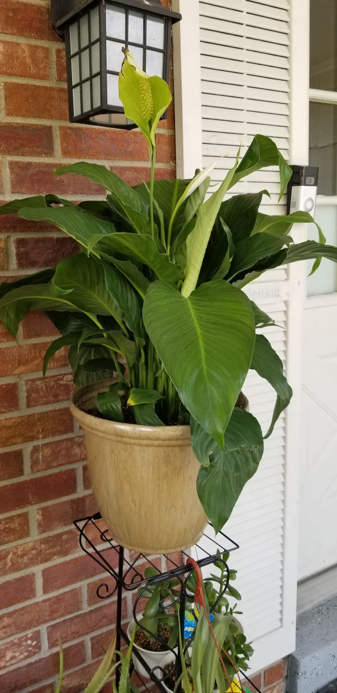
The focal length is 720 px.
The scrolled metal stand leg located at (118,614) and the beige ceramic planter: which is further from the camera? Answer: The scrolled metal stand leg.
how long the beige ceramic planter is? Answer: Approx. 1.2 feet.
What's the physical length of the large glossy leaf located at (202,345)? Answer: Approx. 0.9 feet.
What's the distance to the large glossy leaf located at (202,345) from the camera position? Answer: Approx. 3.9 feet.
